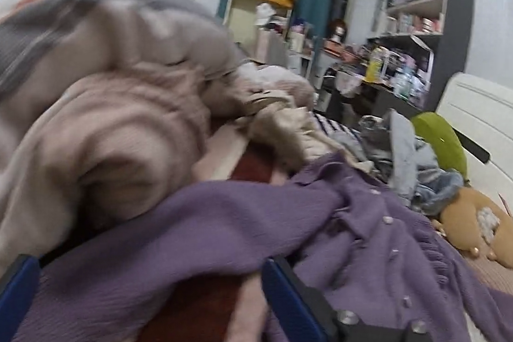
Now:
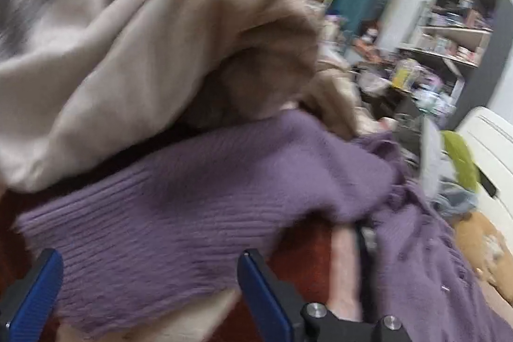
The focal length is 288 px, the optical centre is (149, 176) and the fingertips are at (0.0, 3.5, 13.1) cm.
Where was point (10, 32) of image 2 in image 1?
out of view
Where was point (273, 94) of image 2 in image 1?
[126, 205]
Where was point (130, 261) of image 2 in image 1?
[48, 328]
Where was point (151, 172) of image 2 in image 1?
[50, 275]
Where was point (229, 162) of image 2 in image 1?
[104, 258]
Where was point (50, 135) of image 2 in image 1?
out of view
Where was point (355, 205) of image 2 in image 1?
[269, 251]
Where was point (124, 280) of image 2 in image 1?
[46, 340]
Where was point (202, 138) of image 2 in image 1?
[94, 240]
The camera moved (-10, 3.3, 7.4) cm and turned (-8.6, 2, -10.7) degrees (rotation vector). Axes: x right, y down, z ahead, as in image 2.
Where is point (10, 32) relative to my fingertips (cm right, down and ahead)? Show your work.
Match in image 1: out of view, so can't triangulate
Depth by eye: about 14.7 cm
Right of the camera: about -8.6 cm
Down from the camera: about -8.9 cm
From the fingertips = (right, down, depth) - fingertips = (-8.6, -8.9, 14.7) - (0.0, 3.5, 13.1) = (-8.6, -12.4, 1.6) cm
Is that point where the fingertips would close? no
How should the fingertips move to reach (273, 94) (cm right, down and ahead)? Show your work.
Match in image 1: (126, 205)
Lens distortion: too large to triangulate
Depth by eye: about 15.4 cm
Right of the camera: about 7.4 cm
Down from the camera: about -4.8 cm
From the fingertips = (right, down, depth) - fingertips = (7.4, -4.8, 15.4) - (0.0, 3.5, 13.1) = (7.4, -8.3, 2.3) cm
Is that point where the fingertips would close? no
